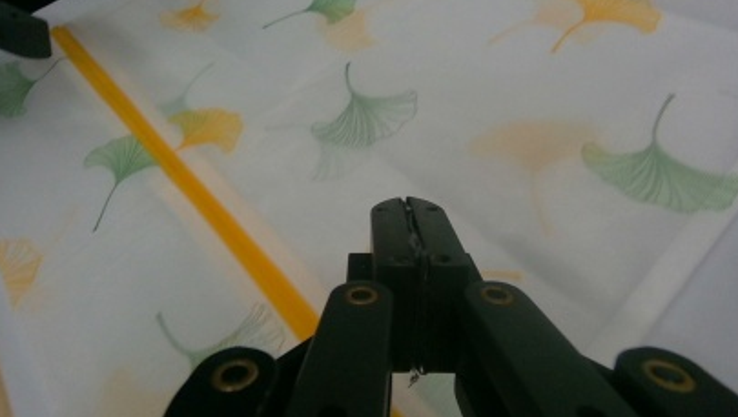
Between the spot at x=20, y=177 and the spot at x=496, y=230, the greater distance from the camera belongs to the spot at x=20, y=177.
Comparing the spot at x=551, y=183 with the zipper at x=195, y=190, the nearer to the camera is the spot at x=551, y=183.
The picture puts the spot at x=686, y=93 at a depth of 17.6 cm.
